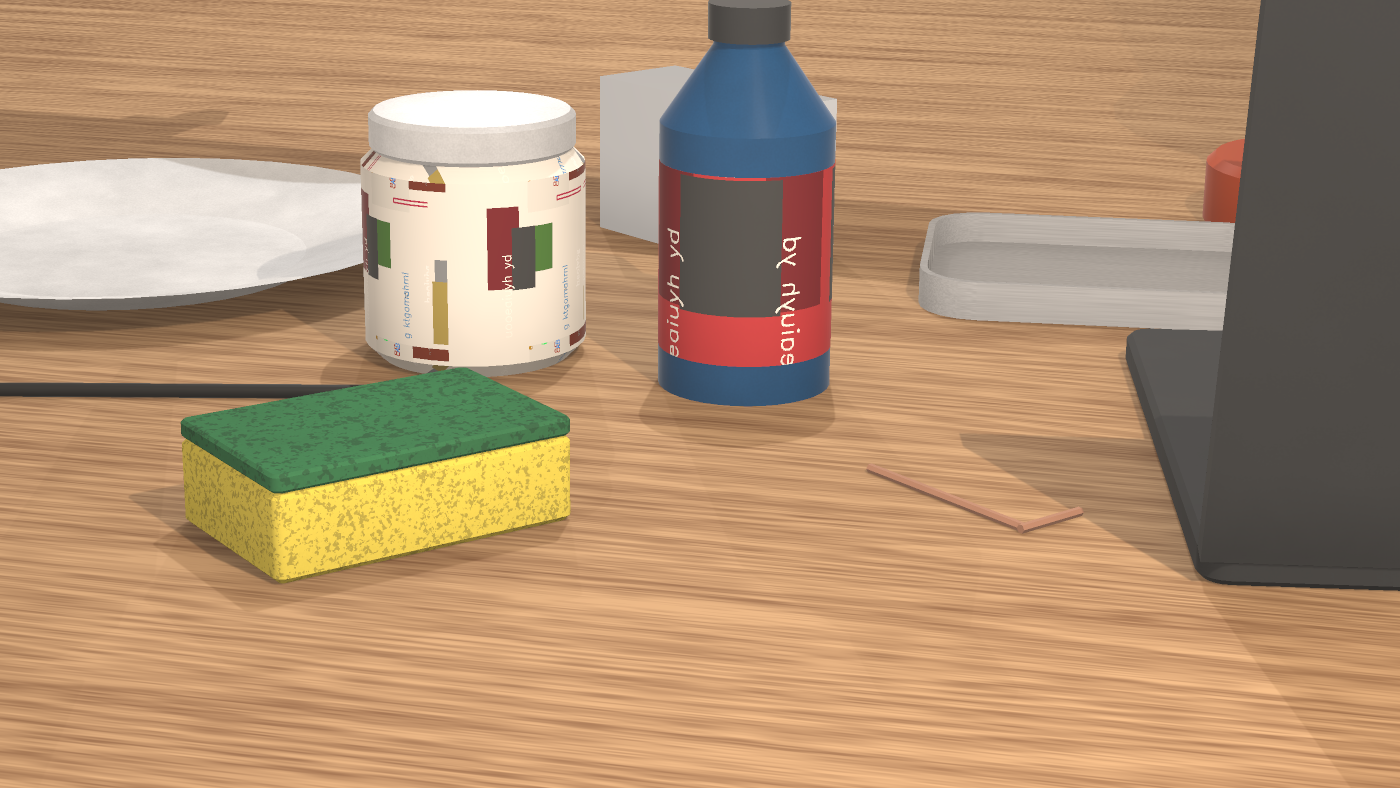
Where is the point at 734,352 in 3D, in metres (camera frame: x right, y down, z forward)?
(0.013, -0.015, 0.913)

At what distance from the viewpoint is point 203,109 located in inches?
57.03

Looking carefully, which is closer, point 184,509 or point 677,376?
point 184,509

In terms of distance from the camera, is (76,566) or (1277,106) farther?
(76,566)

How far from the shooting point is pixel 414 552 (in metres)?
0.772

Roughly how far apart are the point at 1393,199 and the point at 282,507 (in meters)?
0.327

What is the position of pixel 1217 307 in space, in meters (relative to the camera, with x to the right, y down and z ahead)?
(0.209, -0.035, 1.019)

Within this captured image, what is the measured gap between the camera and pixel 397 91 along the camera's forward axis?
1508 mm

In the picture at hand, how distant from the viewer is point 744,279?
35.63 inches

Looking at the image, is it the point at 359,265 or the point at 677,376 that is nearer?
the point at 677,376

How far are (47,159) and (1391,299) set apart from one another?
818 mm

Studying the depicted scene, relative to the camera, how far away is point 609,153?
1.167 metres

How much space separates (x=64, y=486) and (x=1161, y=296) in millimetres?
446

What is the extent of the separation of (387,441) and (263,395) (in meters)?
0.167

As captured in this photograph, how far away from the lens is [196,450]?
780 millimetres

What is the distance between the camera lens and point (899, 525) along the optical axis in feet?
2.629

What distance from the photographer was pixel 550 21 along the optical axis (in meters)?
1.769

